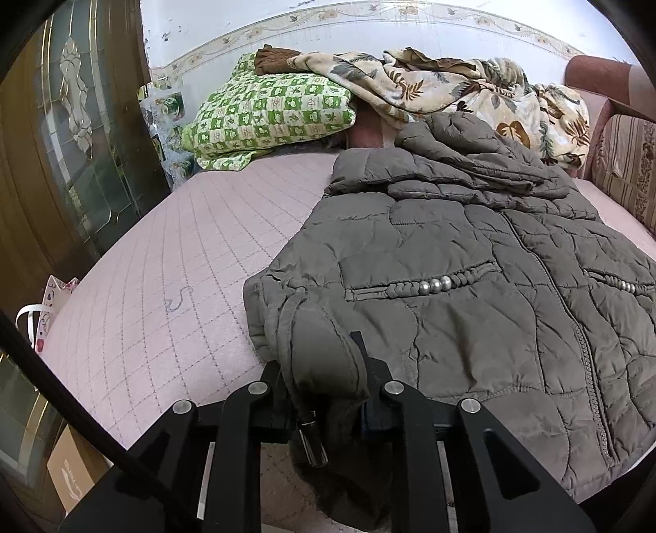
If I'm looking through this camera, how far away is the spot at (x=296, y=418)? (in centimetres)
7.5
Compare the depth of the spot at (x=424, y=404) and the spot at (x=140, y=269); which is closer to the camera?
spot at (x=424, y=404)
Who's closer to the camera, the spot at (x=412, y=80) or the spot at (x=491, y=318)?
spot at (x=491, y=318)
